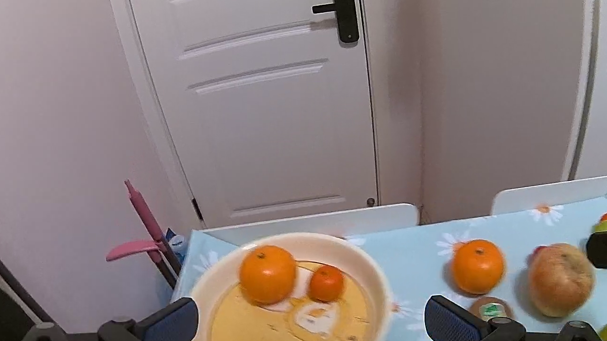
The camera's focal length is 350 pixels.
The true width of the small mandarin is 36 mm.
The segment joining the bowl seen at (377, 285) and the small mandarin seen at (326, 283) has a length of 50 mm.
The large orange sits 340 mm from the camera.
